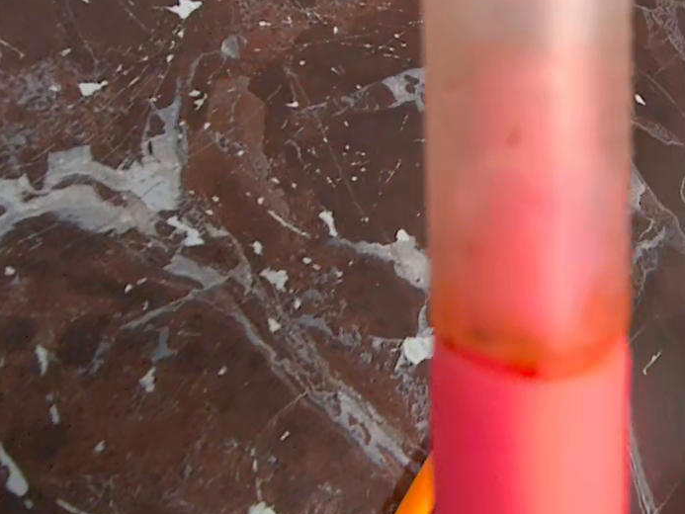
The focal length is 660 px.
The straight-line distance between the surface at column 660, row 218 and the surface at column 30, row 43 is 279 mm.
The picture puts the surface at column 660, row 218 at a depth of 323 mm.
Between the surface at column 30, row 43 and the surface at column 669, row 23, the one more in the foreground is the surface at column 30, row 43.
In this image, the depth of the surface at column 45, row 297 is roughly 227 mm.
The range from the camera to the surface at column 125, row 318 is 231 mm.
